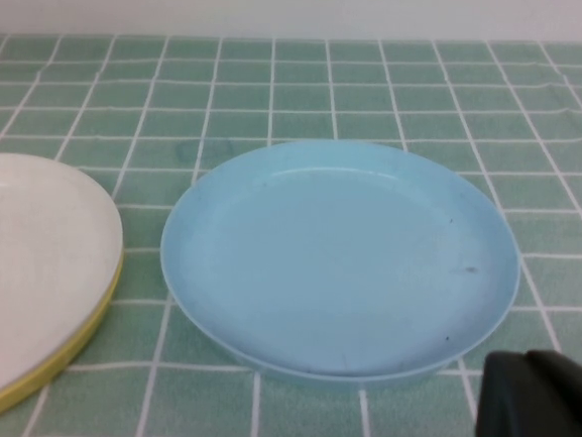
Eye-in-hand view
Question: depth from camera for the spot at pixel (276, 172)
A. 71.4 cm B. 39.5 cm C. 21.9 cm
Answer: B

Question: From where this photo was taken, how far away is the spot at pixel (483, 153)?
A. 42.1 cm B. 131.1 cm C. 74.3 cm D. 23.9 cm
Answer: A

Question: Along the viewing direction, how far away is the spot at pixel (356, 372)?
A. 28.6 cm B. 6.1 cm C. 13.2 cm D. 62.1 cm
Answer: A

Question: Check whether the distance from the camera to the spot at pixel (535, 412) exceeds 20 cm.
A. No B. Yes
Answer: A

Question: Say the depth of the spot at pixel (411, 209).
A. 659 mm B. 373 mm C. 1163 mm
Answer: B

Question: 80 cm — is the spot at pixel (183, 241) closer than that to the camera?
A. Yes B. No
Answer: A

